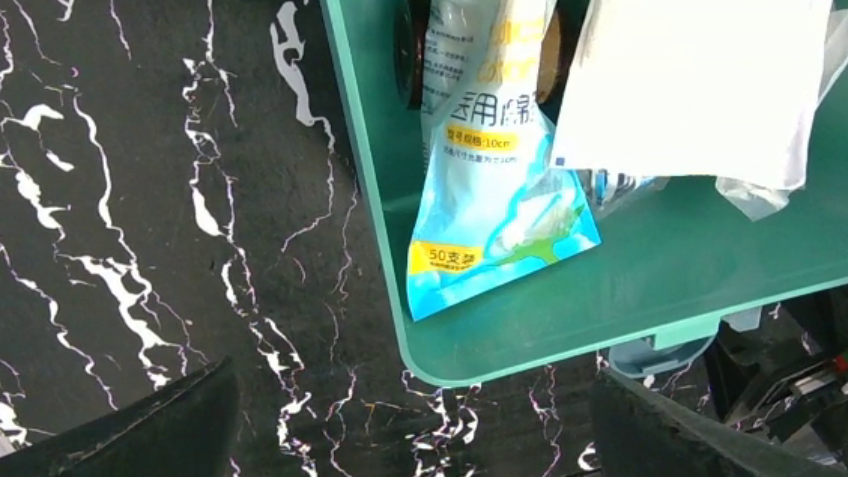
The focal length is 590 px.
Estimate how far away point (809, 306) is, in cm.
35.7
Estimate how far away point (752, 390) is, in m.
0.316
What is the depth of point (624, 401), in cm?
12.4
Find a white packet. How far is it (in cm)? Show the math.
Position in the image: (695, 72)
Edges: (584, 26), (819, 73)
Size in the image = √((819 − 584)² + (73 − 26)²) = 240 px
True size ≈ 8.1 cm
Depth = focal length × true size ÷ size in the image = 590 × 8.1 ÷ 240 = 19.9 cm
